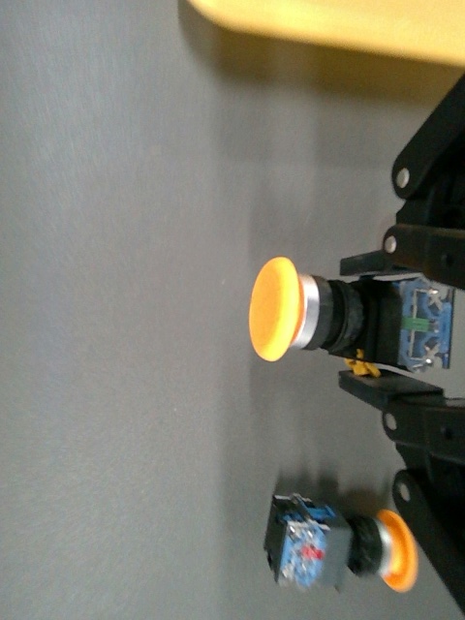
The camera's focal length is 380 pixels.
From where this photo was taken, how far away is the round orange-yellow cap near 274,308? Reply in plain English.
Looks like 14.0 centimeters.
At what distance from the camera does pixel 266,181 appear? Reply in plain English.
22.2 centimeters from the camera.
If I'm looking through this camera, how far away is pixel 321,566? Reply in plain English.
Roughly 20.4 centimeters.
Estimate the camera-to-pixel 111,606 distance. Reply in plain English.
That's 20.7 centimeters.
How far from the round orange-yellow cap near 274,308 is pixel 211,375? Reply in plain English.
roughly 9.1 centimeters
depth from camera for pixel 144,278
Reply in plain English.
Maybe 20.9 centimeters.
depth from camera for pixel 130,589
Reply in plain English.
20.9 centimeters from the camera.
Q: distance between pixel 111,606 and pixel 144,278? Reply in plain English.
18.4 centimeters or so.
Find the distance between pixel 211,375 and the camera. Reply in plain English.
Roughly 21.7 centimeters from the viewpoint.
